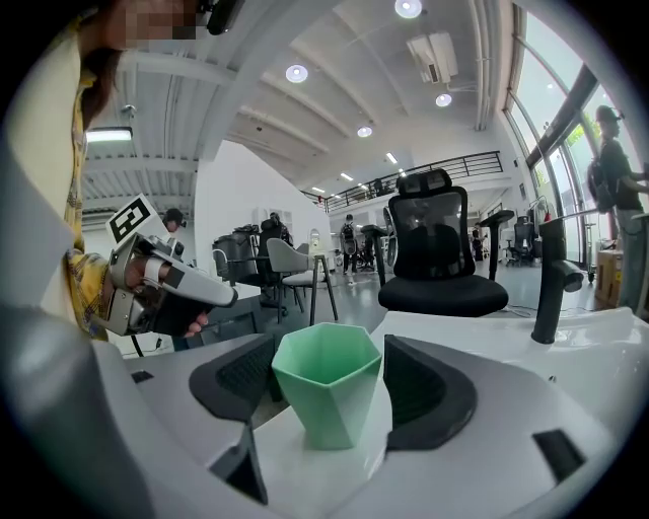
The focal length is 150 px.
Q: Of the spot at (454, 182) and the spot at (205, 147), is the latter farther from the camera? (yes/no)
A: No.
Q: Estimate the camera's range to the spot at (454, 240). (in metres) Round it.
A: 0.7
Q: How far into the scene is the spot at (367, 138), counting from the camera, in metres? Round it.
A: 4.8
